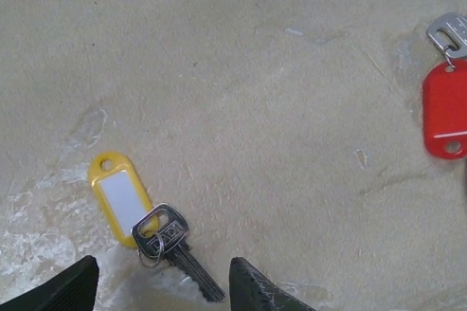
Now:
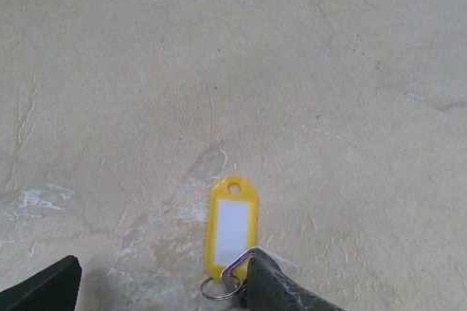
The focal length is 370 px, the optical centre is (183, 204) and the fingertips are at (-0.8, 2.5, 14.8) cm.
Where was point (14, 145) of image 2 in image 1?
out of view
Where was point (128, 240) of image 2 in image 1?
[18, 205]
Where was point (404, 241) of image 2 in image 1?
[275, 180]
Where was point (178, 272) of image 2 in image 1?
[65, 229]
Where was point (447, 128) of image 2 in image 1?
[324, 62]
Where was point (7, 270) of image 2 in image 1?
out of view
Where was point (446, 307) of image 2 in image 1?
[311, 237]
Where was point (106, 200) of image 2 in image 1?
out of view
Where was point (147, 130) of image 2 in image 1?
[29, 96]
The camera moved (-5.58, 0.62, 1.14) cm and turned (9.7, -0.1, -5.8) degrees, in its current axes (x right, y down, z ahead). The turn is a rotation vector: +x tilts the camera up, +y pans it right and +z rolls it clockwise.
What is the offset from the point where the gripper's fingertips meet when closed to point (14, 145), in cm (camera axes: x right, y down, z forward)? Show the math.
Match in image 1: out of view, so can't triangulate
Estimated depth ≈ 17.8 cm
Right of the camera = (x − centre x) × depth ÷ focal length = (14 − 183) × 17.8 ÷ 370 = -8.1 cm
Down from the camera = (y − centre y) × depth ÷ focal length = (145 − 204) × 17.8 ÷ 370 = -2.8 cm
From the fingertips = (right, down, depth) − fingertips = (-8.1, -2.8, 17.8) − (-0.8, 2.5, 14.8) = (-7.3, -5.3, 3.0) cm
Between the fingers? no
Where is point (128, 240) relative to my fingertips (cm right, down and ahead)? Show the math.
Match in image 1: (18, 205)
Lens distortion: small
Corrected for the turn = (18, 205) rotated by (-9.7, 0.1, 5.8) degrees = (15, 251)
Disparity in x = 15 − 128 = -113 px
Pixels from centre = 15 − 183 = -168 px
Depth = (focal length × move right − pixels from centre × move ahead) ÷ disparity = (370 × (-5.58) − (-168) × 1.14) ÷ (-113) = (-2064.6 − (-191.52)) ÷ (-113) = -1873.08 ÷ (-113) = 16.6 cm
Right of the camera = (x − centre x) × depth ÷ focal length = (128 − 183) × 16.6 ÷ 370 = -2.5 cm
Down from the camera = (y − centre y) × depth ÷ focal length = (240 − 204) × 16.6 ÷ 370 = 1.6 cm
From the fingertips = (right, down, depth) − fingertips = (-2.5, 1.6, 16.6) − (-0.8, 2.5, 14.8) = (-1.7, -0.9, 1.8) cm
Between the fingers? no
